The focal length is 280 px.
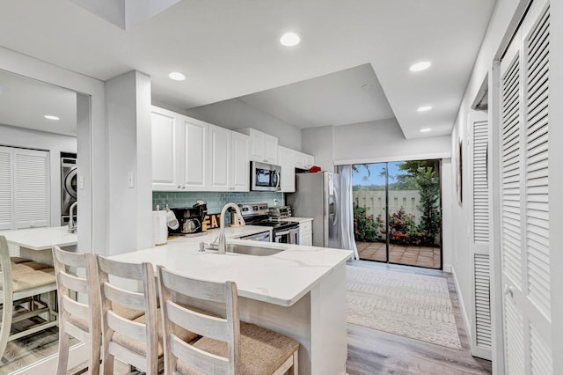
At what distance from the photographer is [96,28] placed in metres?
1.68

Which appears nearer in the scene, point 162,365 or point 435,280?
point 162,365

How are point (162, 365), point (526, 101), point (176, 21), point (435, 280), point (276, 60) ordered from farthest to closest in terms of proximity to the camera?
point (435, 280) → point (276, 60) → point (176, 21) → point (162, 365) → point (526, 101)

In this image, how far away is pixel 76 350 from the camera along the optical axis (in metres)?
2.14

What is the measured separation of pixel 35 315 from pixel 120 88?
1860mm

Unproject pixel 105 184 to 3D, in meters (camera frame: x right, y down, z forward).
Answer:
(-1.56, -0.03, 2.43)

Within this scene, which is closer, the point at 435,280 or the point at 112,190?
the point at 112,190

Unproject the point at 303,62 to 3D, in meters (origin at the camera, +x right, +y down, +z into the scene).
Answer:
(0.17, -0.97, 2.14)

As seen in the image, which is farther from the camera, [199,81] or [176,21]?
[199,81]

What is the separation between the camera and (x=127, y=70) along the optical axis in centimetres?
226

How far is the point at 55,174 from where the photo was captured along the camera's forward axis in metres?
2.12

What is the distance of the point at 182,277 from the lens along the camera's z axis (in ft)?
3.68

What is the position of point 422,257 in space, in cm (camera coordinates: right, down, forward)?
(259, 128, 505)

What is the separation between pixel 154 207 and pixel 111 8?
6.22ft

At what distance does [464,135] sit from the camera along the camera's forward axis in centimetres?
274

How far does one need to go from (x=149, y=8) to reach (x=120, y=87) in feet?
3.29

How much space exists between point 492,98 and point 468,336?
2.18 meters

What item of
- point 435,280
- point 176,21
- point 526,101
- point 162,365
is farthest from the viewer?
point 435,280

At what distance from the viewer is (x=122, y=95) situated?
2330mm

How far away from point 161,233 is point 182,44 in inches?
62.4

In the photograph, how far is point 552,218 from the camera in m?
0.82

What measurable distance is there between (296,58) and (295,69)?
0.17 metres

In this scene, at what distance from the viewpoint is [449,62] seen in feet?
7.04
